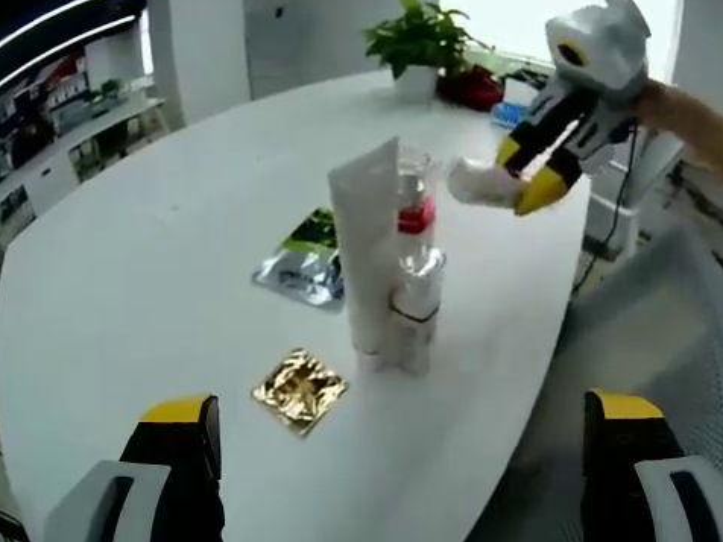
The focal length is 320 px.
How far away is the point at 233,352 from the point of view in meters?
0.288

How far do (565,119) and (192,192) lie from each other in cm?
58.9

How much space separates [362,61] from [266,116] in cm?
186.6

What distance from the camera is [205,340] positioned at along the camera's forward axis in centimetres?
29.8

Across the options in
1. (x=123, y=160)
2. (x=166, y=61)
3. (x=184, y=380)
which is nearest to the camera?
(x=184, y=380)

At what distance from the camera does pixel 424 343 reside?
9.08 inches

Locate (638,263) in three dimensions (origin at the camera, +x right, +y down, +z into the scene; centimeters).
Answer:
(26.0, -0.5, 22.0)

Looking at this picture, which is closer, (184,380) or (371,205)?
(371,205)

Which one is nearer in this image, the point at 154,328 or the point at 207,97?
the point at 154,328

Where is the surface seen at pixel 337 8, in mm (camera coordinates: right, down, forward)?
(-255, -2148, 1996)

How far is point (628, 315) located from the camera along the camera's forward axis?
0.713 ft

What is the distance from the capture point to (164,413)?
0.083 m

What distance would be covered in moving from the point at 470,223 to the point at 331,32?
2.640 metres

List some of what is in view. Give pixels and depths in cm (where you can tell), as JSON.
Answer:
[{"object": "potted plant", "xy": [418, 37], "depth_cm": 79.8}, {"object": "red band", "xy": [415, 219]}, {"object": "small clear bottle", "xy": [415, 302]}, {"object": "gold sachet", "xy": [299, 390], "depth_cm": 25.8}, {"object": "tall white tube", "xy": [365, 249], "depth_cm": 17.6}, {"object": "green-and-black pouch", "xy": [307, 255], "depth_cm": 38.1}]

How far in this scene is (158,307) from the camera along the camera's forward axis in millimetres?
332

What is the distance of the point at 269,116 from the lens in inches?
34.22

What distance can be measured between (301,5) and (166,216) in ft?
8.991

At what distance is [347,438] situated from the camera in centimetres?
22.7
